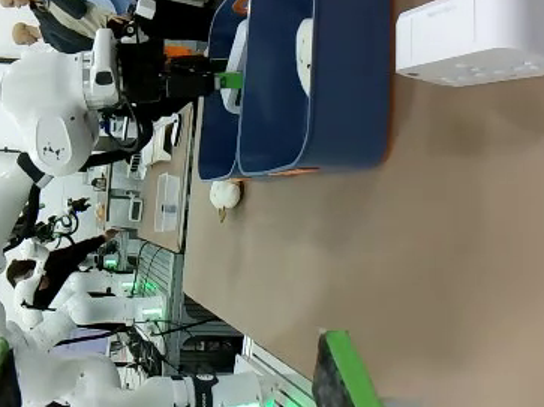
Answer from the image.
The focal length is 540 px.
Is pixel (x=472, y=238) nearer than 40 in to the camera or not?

Yep.

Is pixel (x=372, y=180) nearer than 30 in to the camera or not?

Yep.

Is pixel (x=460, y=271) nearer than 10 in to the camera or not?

Nope.

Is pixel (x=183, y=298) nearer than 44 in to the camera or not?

Nope.

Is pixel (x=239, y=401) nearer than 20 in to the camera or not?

Nope.

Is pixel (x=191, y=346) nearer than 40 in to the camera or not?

Nope.

